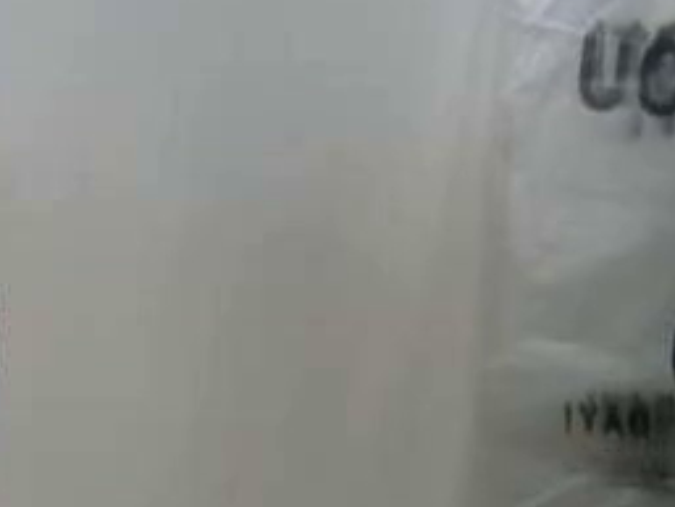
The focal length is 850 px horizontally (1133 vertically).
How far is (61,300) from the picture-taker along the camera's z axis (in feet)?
1.678

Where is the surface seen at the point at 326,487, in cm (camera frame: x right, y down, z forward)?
(-0.7, 11.2, 53.9)

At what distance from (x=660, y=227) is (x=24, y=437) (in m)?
0.386

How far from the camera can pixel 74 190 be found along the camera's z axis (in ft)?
1.637

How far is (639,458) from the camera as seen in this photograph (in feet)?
1.572

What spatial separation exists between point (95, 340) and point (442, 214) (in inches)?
8.57

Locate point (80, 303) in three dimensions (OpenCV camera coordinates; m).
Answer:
(-0.158, 0.023, 0.512)

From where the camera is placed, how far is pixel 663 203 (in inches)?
18.15

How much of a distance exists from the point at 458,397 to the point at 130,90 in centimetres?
24.0

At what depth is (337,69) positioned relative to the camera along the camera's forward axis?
491 millimetres

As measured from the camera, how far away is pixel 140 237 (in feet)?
1.658

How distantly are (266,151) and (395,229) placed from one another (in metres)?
0.083

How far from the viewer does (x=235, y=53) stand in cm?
48.8

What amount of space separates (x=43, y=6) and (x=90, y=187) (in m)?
0.081

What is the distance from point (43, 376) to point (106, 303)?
0.056 metres

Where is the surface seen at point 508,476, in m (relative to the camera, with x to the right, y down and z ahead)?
(0.092, 0.091, 0.465)

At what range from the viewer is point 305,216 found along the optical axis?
506mm

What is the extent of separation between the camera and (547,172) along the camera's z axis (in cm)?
46.0
